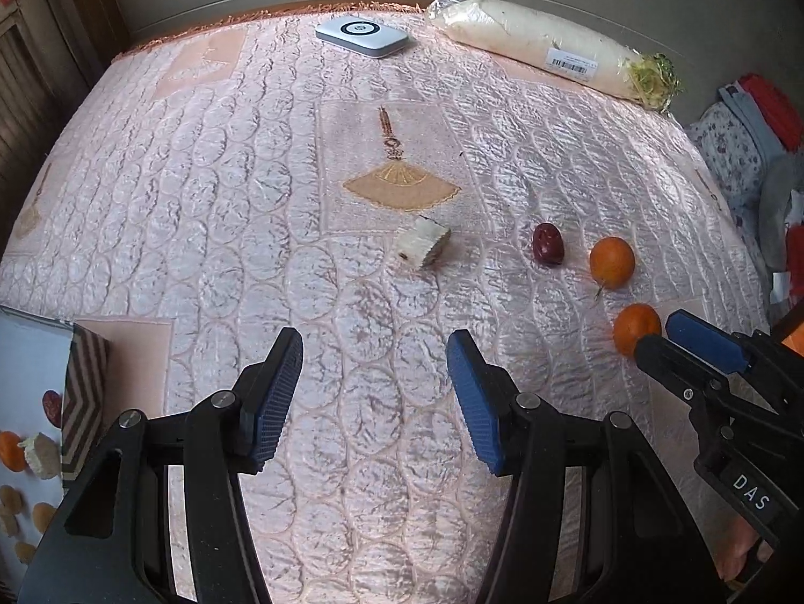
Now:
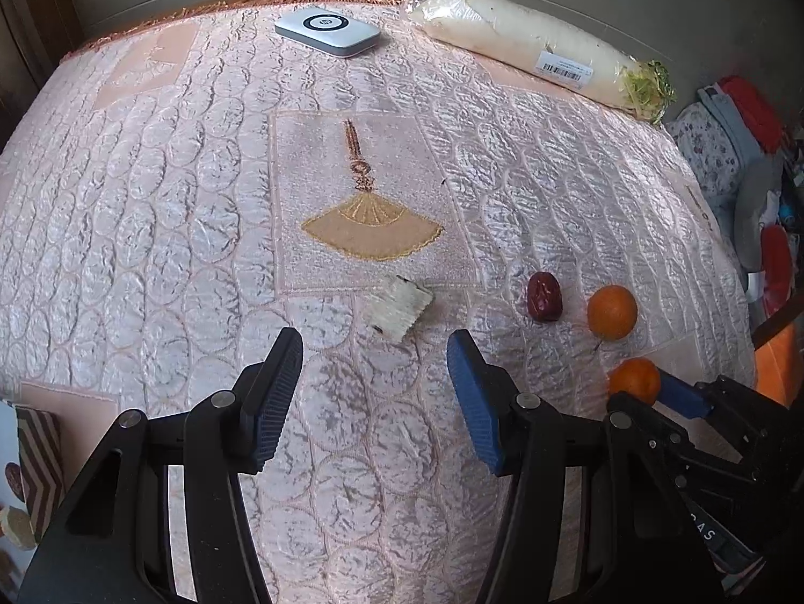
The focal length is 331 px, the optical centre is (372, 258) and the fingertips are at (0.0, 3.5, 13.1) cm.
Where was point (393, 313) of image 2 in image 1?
[416, 241]
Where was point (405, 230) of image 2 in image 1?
[428, 189]
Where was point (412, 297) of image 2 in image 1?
[431, 228]
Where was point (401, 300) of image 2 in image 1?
[422, 230]
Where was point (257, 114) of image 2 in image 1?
[305, 102]
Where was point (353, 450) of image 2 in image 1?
[378, 362]
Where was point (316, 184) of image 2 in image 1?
[355, 154]
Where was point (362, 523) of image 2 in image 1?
[383, 435]
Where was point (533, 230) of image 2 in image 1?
[539, 193]
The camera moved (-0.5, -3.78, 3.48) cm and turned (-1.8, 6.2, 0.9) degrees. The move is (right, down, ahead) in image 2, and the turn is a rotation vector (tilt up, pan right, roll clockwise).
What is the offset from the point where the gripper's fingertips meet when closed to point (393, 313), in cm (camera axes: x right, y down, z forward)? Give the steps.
Same point in image 1: (416, 241)
Lens distortion: small
Without the rotation = (416, 241) rotated by (1.8, -6.2, -0.9) degrees = (380, 230)
Disparity in y = 230 - 313 = -83 px
Pixels from centre = 230 - 258 = -28 px
Depth = (focal length * move down - pixels from centre * move ahead) / disparity = (331 * (-3.78) - (-28) * 3.48) / (-83) = (-1251.18 - (-97.44)) / (-83) = -1153.74 / (-83) = 13.9 cm
Right of the camera = (x - centre x) * depth / focal length = (393 - 372) * 13.9 / 331 = 0.9 cm
Down from the camera = (y - centre y) * depth / focal length = (313 - 258) * 13.9 / 331 = 2.3 cm
Offset = (right, down, depth) - fingertips = (0.9, 2.3, 13.9) - (0.0, 3.5, 13.1) = (0.9, -1.2, 0.8) cm
Between the fingers? maybe
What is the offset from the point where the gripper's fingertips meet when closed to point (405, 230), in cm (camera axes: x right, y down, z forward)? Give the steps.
Same point in image 1: (428, 189)
Lens distortion: small
Without the rotation = (428, 189) rotated by (1.8, -6.2, -0.9) degrees = (391, 178)
Disparity in y = 178 - 230 = -52 px
Pixels from centre = 178 - 258 = -80 px
Depth = (focal length * move down - pixels from centre * move ahead) / disparity = (331 * (-3.78) - (-80) * 3.48) / (-52) = (-1251.18 - (-278.4)) / (-52) = -972.78 / (-52) = 18.7 cm
Right of the camera = (x - centre x) * depth / focal length = (405 - 372) * 18.7 / 331 = 1.9 cm
Down from the camera = (y - centre y) * depth / focal length = (230 - 258) * 18.7 / 331 = -1.6 cm
Offset = (right, down, depth) - fingertips = (1.9, -1.6, 18.7) - (0.0, 3.5, 13.1) = (1.9, -5.1, 5.6) cm
Between the fingers? no
